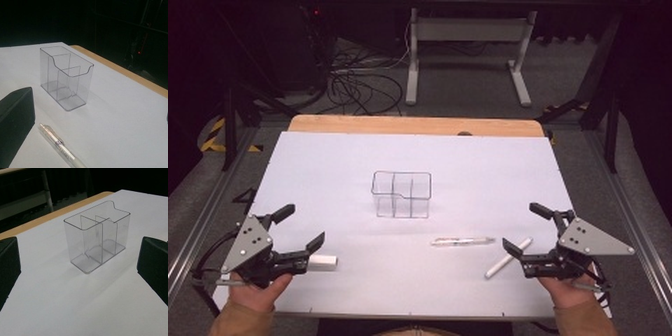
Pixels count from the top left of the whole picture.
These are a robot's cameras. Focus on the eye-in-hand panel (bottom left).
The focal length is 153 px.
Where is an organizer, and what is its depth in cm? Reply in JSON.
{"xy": [97, 236], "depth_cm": 27.3}
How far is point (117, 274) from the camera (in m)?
0.298
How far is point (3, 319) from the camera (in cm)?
25.0
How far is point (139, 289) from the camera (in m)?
0.262
